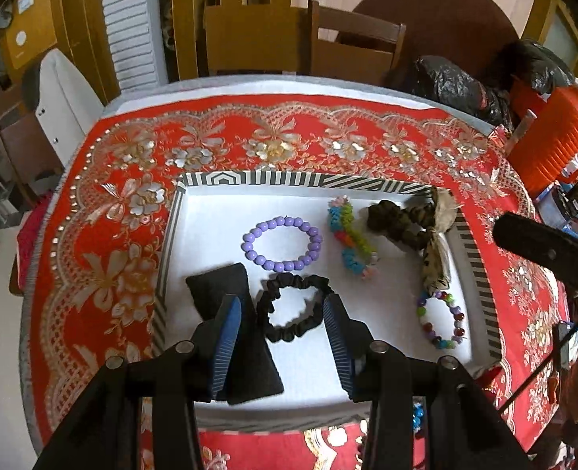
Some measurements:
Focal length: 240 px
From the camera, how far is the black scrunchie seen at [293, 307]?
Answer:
About 20.7 cm
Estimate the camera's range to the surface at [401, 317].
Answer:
About 21.2 cm
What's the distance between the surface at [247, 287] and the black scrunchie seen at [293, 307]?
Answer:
About 4.6 cm
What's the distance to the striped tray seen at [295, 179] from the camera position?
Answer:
About 24.7 cm
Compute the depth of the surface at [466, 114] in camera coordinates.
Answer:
About 55.5 cm
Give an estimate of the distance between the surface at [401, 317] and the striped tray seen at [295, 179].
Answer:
About 17.6 cm
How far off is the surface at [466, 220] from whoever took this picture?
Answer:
About 24.4 cm
